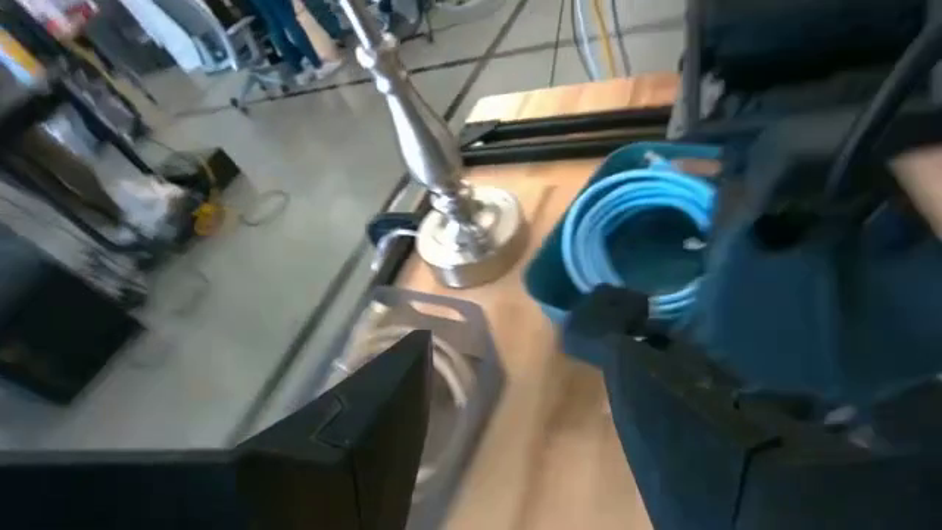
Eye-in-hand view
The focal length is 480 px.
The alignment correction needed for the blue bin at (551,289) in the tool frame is 5.4 cm to the right and 10.2 cm down.
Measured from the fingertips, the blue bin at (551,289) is 30.8 cm away.
